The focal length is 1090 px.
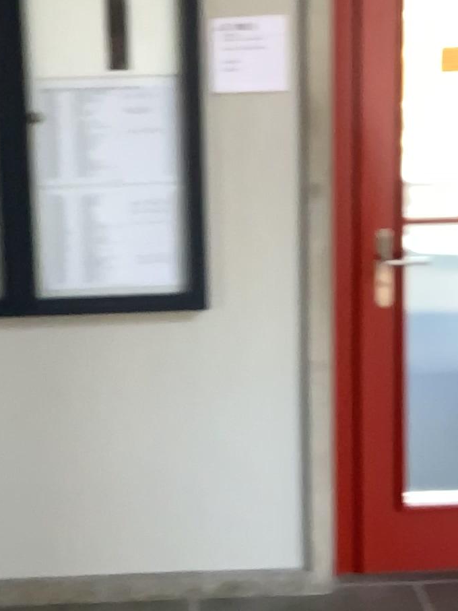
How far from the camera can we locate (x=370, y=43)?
308 centimetres

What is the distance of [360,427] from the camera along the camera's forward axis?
11.0 feet

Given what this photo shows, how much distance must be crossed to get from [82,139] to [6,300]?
513mm

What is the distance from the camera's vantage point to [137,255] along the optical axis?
313 cm

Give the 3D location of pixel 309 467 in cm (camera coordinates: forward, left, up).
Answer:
(332, -24, -48)

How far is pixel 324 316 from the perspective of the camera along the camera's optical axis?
3.23 meters

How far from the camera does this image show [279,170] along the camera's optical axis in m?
3.09

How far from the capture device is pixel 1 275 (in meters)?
3.10

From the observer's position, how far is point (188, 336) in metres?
3.17

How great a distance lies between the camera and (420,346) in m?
3.29

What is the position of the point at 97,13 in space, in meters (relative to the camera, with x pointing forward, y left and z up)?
(2.93, 0.36, 0.80)

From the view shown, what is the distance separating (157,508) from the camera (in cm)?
330

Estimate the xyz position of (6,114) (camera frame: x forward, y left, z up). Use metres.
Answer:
(2.98, 0.62, 0.53)
